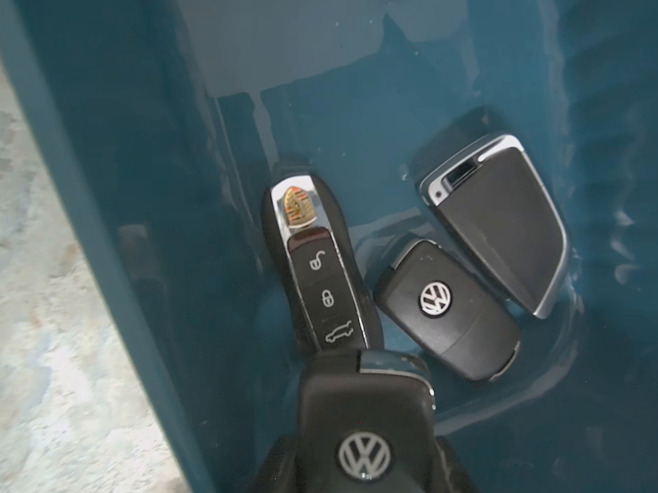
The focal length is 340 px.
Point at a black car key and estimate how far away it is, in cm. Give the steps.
Pixel: (435, 300)
Edges: (422, 346), (480, 282)
Apparent size = sqrt((480 - 422)^2 + (346 - 282)^2) = 86 px
Actual size ≈ 3.2 cm
Distance = focal length * actual size / apparent size = 340 * 3.2 / 86 = 12.7 cm
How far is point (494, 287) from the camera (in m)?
0.144
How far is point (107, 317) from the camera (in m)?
0.124
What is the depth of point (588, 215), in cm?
14.2
